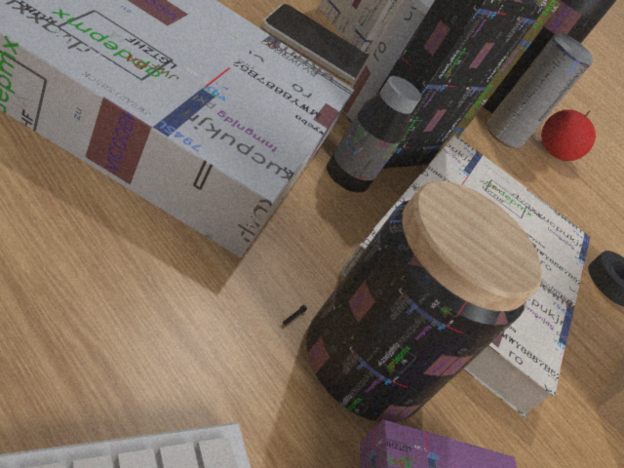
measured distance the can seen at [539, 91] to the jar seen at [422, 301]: 479 mm
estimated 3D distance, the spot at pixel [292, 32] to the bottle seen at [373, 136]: 234 mm
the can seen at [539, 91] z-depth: 704 mm
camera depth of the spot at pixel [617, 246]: 710 mm
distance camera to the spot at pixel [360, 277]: 352 mm
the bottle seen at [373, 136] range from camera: 505 mm
